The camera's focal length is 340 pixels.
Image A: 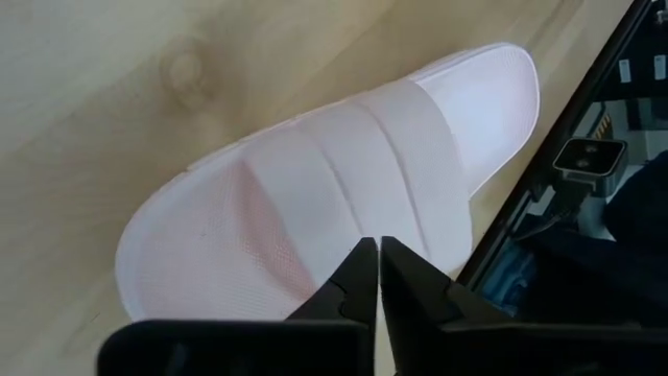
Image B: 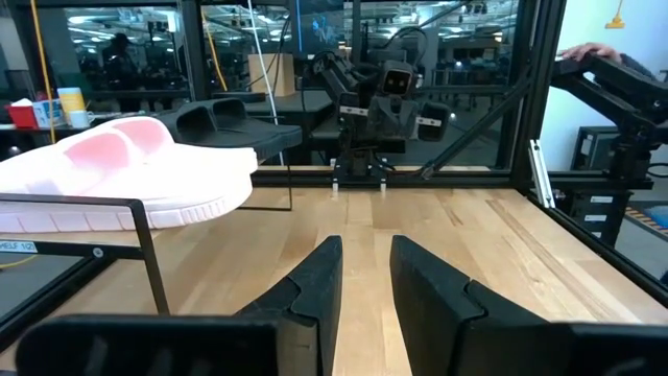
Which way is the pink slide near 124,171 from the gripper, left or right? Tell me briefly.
Confirmed: left.
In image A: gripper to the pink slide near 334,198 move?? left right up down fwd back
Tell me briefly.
The move is 11mm left, 15mm up and 8mm forward.
